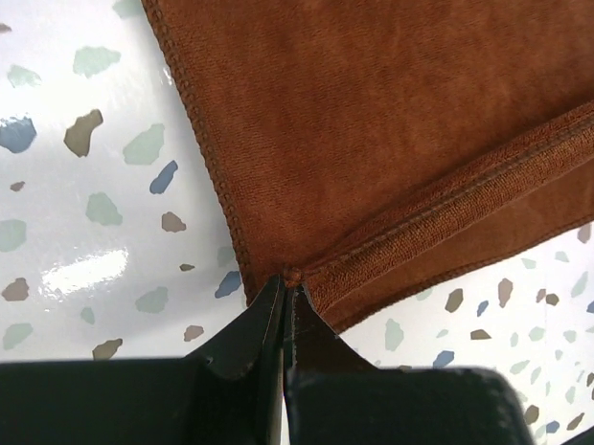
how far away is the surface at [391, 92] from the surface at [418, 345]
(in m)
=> 0.151 meters.
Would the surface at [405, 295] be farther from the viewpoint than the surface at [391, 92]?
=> Yes.
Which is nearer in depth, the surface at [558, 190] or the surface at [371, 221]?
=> The surface at [371, 221].
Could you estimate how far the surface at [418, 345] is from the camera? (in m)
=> 0.226 meters.
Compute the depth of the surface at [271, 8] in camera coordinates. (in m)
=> 0.144 meters.
